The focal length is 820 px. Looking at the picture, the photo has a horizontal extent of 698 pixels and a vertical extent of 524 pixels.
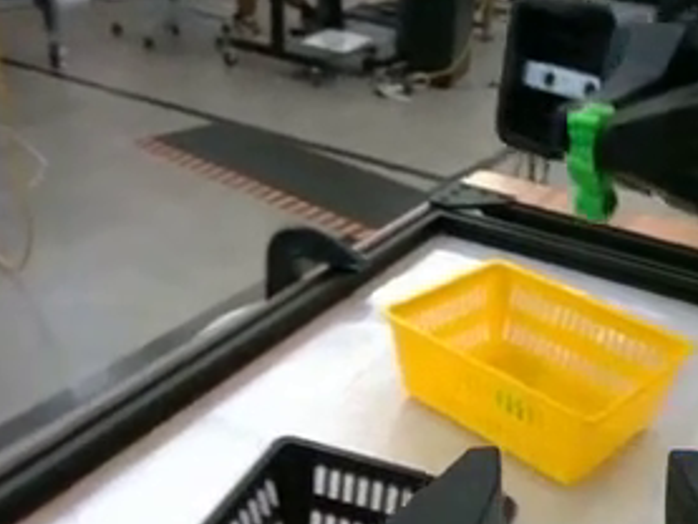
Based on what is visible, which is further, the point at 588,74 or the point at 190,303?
the point at 190,303

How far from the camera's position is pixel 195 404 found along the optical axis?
48.9cm

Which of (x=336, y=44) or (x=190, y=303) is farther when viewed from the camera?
(x=336, y=44)

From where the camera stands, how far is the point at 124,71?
4.472m

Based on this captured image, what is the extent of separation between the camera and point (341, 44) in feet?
15.267

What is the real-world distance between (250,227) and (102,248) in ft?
1.485

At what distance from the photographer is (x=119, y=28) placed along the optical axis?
5.257 m

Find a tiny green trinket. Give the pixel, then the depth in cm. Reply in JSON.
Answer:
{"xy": [588, 154], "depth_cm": 22.8}

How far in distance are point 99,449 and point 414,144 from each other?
10.728ft

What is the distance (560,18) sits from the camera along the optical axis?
0.313 meters

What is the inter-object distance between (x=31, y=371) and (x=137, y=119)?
1924mm

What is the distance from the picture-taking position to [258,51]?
15.847 ft

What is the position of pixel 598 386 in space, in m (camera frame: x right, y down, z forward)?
(0.154, 0.077, 0.484)

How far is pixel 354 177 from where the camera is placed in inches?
128.33

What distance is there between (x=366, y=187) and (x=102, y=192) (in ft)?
2.987

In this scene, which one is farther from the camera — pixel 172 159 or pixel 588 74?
pixel 172 159

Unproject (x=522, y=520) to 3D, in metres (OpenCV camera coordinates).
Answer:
(0.087, 0.130, 0.394)

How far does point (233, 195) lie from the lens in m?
3.077
